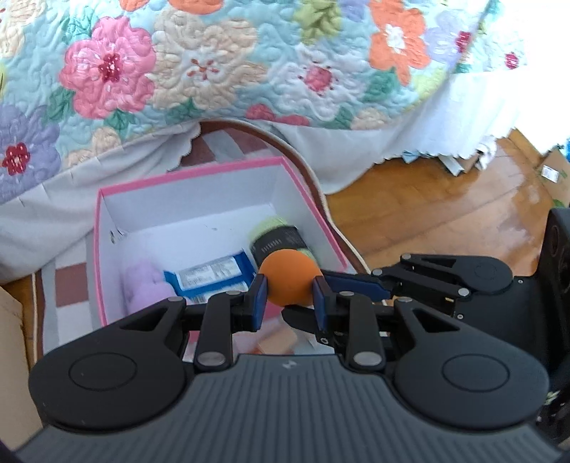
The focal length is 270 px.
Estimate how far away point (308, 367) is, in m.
0.055
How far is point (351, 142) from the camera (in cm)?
45.0
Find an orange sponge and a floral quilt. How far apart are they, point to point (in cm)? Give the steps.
Orange sponge: pixel (288, 280), depth ≈ 15.3 cm
Floral quilt: pixel (213, 67), depth ≈ 28.9 cm
Gap across the image ≈ 24.7 cm
Depth gap = 28.9 - 15.3 = 13.6 cm
Total distance = √(gap across the image² + depth gap²) = √(24.7² + 13.6²) = 28.2 cm
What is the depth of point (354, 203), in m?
0.553
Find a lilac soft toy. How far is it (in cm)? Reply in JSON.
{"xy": [144, 285], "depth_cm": 30.5}
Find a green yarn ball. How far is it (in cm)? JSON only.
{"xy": [273, 224], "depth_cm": 37.2}
